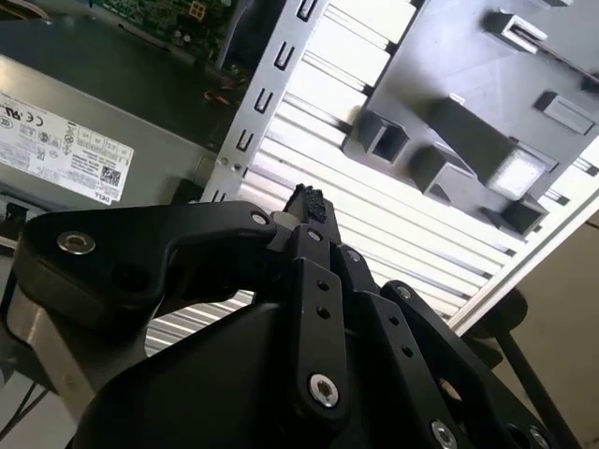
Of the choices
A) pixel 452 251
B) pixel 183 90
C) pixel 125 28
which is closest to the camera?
pixel 183 90

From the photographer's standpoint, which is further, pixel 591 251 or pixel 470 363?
pixel 591 251

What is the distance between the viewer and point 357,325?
0.10 meters

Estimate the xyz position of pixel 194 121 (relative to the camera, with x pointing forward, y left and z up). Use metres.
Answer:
(0.224, 0.063, 0.062)

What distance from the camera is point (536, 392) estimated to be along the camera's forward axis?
1319 millimetres

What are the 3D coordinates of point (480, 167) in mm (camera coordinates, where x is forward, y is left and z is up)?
(245, -121, 37)

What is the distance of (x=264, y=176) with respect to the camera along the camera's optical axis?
38.0cm

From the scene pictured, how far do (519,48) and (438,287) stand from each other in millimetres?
280

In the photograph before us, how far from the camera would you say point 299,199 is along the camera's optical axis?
15.2cm

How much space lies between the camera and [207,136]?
0.22 metres

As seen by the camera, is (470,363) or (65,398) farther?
(470,363)

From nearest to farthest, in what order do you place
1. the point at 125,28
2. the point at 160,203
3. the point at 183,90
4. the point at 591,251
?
the point at 160,203, the point at 183,90, the point at 125,28, the point at 591,251

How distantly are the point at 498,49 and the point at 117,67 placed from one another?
11.82 inches

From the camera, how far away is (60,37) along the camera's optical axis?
0.23m

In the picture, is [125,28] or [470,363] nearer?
[470,363]

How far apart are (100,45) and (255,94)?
154 millimetres

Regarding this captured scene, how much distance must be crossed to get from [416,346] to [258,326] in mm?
37

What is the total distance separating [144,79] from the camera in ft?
0.79

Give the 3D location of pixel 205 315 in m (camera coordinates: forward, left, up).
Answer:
(0.464, 0.117, -0.115)

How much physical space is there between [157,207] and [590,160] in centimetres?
44.0

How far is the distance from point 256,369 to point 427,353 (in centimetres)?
5.4

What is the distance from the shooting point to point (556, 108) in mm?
332

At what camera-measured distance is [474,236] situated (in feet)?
1.40
